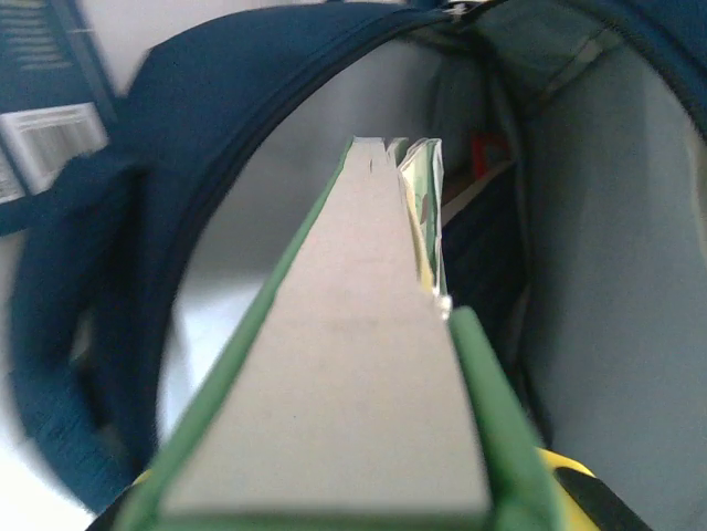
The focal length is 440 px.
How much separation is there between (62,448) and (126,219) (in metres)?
0.092

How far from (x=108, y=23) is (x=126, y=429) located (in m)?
0.176

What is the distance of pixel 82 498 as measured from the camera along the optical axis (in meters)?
0.169

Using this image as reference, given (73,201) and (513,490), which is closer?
(513,490)

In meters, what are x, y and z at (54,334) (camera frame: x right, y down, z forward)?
(-0.111, 0.027, 0.159)

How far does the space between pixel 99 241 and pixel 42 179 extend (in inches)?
1.73

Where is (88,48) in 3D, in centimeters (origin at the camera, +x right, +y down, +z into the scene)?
(-11.5, -9.3, 18.6)

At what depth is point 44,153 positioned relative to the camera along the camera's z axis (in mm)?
173

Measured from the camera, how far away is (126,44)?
200 millimetres

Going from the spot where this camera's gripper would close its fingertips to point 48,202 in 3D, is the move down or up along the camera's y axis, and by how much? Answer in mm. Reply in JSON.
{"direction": "up", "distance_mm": 57}

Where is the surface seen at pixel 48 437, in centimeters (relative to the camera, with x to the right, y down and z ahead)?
(-11.7, 6.6, 16.3)

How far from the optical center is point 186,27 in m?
0.224

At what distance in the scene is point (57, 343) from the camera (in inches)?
6.34

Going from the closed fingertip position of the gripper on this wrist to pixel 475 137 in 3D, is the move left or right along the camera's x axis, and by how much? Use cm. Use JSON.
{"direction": "right", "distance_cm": 10.0}

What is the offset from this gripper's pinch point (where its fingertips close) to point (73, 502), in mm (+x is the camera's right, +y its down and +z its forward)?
(-116, 62, 81)

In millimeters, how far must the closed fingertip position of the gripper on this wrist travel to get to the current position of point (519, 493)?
45

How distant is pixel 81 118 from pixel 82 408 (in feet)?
0.393

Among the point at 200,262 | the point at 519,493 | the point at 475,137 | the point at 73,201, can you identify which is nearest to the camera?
the point at 519,493

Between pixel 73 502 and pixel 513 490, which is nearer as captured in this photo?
pixel 513 490

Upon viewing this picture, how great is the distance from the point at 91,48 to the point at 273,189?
0.111 metres

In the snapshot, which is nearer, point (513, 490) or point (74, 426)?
point (513, 490)

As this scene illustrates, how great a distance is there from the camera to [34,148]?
17.1 centimetres

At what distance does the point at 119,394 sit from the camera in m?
0.166

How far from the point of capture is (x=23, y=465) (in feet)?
0.537

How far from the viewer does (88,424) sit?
0.558 feet

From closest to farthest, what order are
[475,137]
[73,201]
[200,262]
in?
[73,201], [200,262], [475,137]

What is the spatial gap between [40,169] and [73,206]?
38 millimetres
